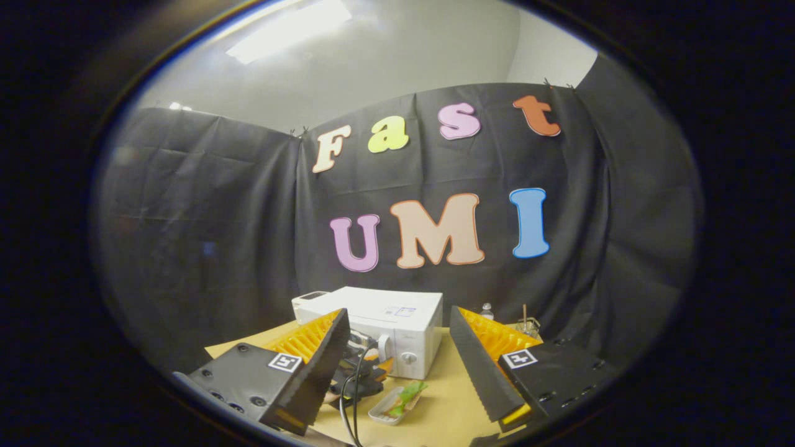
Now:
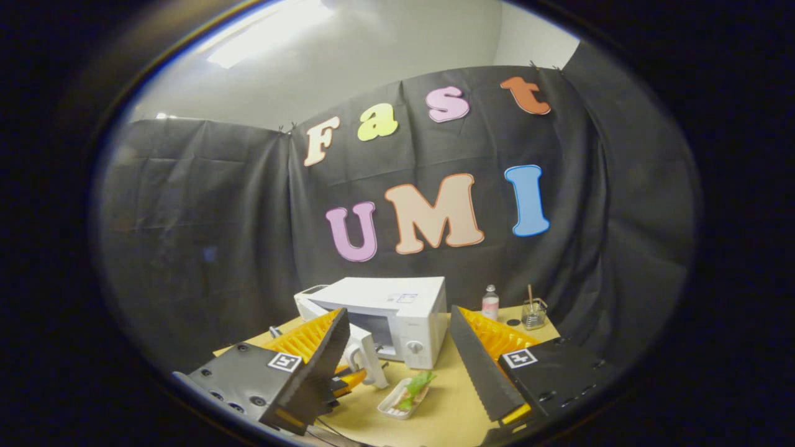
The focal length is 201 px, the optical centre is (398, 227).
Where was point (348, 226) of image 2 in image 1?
[351, 236]
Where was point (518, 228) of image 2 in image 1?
[518, 250]
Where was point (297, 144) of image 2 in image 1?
[307, 149]
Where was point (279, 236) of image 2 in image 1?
[282, 240]
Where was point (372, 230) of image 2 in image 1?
[375, 242]
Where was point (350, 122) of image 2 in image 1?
[361, 132]
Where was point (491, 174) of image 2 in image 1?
[496, 196]
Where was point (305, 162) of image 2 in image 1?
[314, 169]
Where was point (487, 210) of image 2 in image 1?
[489, 230]
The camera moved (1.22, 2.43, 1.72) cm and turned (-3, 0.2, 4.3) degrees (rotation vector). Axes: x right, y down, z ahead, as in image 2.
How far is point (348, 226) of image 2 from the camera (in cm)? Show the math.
Same point in image 1: (351, 236)
Lens distortion: small
With the camera's turn undone = (351, 236) rotated by (3, -0.2, -4.3) degrees = (351, 229)
Shift in x = 351 - 348 = 3 px, too small to triangulate
Depth by eye ≈ 96.8 cm
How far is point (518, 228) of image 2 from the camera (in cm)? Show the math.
Same point in image 1: (518, 250)
Lens distortion: too large to triangulate
Depth by eye ≈ 69.2 cm
